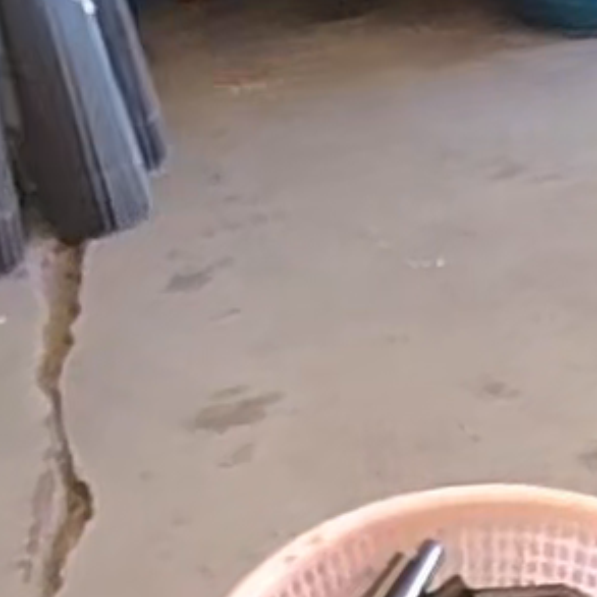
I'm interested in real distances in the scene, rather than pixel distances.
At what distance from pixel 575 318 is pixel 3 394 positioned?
52.6 centimetres

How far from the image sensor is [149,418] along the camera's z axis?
1256 millimetres

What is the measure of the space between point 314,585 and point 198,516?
223 millimetres

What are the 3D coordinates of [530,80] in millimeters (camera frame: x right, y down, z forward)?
(267, -251, 1615)

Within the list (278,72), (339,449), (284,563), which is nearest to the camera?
(284,563)

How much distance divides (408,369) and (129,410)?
25.4 cm

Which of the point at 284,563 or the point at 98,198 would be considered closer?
the point at 284,563

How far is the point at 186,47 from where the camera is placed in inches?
71.95

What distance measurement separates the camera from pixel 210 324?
1.348 metres

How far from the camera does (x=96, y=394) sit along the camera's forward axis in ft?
4.205

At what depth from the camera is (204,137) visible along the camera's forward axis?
1607mm

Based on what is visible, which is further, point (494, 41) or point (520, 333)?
point (494, 41)

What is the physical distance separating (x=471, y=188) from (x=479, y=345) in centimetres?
23.9

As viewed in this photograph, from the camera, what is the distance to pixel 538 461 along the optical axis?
1181mm

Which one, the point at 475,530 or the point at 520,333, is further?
the point at 520,333

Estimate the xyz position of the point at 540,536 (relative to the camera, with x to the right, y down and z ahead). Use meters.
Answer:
(0.172, 0.169, 0.998)

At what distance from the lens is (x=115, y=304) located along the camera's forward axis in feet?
4.511

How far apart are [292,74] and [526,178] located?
38.2 centimetres

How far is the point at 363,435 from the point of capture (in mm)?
1227

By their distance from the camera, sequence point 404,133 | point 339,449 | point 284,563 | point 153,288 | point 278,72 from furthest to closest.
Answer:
1. point 278,72
2. point 404,133
3. point 153,288
4. point 339,449
5. point 284,563

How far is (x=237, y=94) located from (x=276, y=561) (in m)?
0.843

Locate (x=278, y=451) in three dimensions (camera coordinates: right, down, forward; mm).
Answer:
(-18, 132, 1224)

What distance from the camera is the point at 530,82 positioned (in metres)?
1.609
